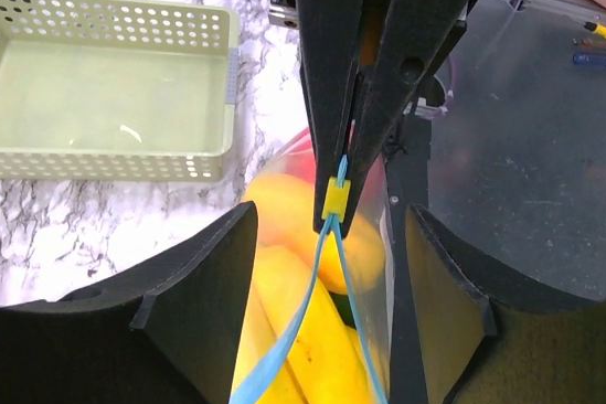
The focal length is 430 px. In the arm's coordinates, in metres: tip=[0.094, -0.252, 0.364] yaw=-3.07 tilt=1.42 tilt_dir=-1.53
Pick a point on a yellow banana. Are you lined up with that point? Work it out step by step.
Yellow banana: pixel (322, 360)
Spot straight below the gripper: (323, 232)
Offset right in the image ≈ 0.014 m
Offset up in the image ≈ -0.036 m
Image right, in the arm's axes = (cos(yaw), sin(yaw)) = (cos(-3.07), sin(-3.07)) = (-0.997, -0.072)
Image up, in the arm's axes = (-sin(yaw), cos(yaw)) = (0.072, -0.997)
Move = offset right × image right + offset up × image up = 0.014 × (-0.997, -0.072) + (-0.036) × (0.072, -0.997) = (-0.017, 0.035) m
New position = tip + move = (0.094, -0.252) + (-0.017, 0.035) = (0.077, -0.217) m
Length of the move = √((-0.017)² + 0.035²) = 0.039 m
Lined up (within 0.02 m)? 0.039 ≥ 0.02, so no
